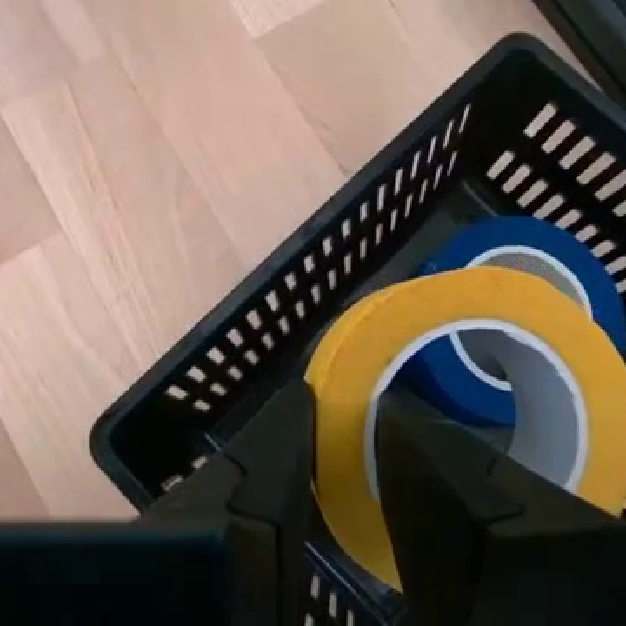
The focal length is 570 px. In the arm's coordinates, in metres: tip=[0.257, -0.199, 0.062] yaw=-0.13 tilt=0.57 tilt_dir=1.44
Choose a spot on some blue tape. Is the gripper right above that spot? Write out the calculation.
Blue tape: at (526, 233)
Where the gripper would land: (347, 407)
Gap right in the picture ≈ 0.054 m
Gap up in the picture ≈ 0.049 m
Picture right, in the arm's axes = (cos(yaw), sin(yaw)) = (cos(-0.13), sin(-0.13)) = (0.992, -0.130)
Picture up, in the arm's axes = (-sin(yaw), cos(yaw)) = (0.130, 0.992)
Move = gap right × picture right + gap up × picture up = 0.054 × (0.992, -0.130) + 0.049 × (0.130, 0.992) = (0.060, 0.042) m
Target = tip + move = (0.257, -0.199) + (0.060, 0.042) = (0.317, -0.157) m
Distance to move = √(0.060² + 0.042²) = 0.073 m
Lined up (within 0.02 m)? 0.073 ≥ 0.02, so no
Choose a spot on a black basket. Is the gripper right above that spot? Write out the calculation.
Black basket: at (259, 376)
Where the gripper would land: (347, 407)
Gap right in the picture ≈ -0.021 m
Gap up in the picture ≈ 0.013 m
Picture right, in the arm's axes = (cos(yaw), sin(yaw)) = (cos(-0.13), sin(-0.13)) = (0.992, -0.130)
Picture up, in the arm's axes = (-sin(yaw), cos(yaw)) = (0.130, 0.992)
Move = gap right × picture right + gap up × picture up = -0.021 × (0.992, -0.130) + 0.013 × (0.130, 0.992) = (-0.019, 0.016) m
Target = tip + move = (0.257, -0.199) + (-0.019, 0.016) = (0.238, -0.183) m
Distance to move = √((-0.019)² + 0.016²) = 0.025 m
Lined up (within 0.02 m)? 0.025 ≥ 0.02, so no
